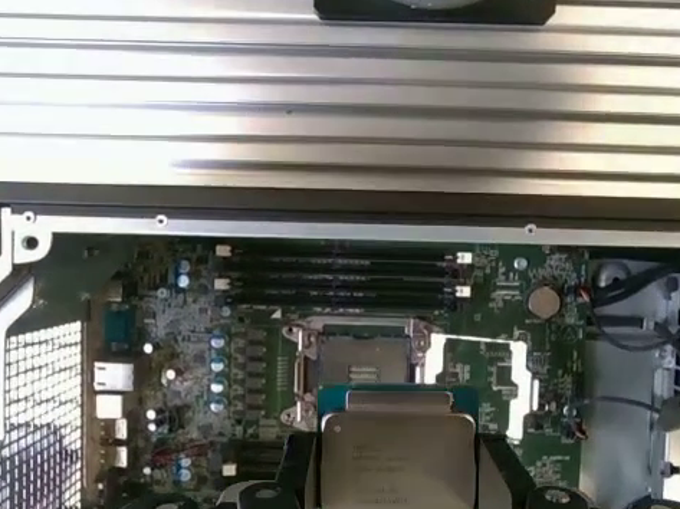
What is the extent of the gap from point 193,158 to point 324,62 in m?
0.11

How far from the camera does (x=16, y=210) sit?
8.45 inches

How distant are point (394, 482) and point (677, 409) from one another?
0.717 feet

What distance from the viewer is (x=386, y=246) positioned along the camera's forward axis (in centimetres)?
36.0

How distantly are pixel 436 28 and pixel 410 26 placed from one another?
1.7 cm

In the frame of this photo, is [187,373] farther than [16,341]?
Yes

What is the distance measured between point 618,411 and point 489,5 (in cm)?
28.4

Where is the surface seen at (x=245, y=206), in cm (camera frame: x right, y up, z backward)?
(-3.5, 1.8, -21.2)

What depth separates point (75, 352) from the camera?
1.048 feet

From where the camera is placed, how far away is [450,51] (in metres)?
0.38

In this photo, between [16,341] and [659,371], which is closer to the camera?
[16,341]

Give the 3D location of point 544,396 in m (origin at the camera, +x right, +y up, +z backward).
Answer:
(0.131, -0.091, -0.358)

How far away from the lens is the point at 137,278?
36.3cm

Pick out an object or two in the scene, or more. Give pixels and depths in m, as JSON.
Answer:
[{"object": "cpu", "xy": [396, 483], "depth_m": 0.154}]

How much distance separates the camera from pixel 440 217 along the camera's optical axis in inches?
8.39

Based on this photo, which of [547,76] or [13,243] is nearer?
[13,243]

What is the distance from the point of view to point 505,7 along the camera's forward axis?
375 mm

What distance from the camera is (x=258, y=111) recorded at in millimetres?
386
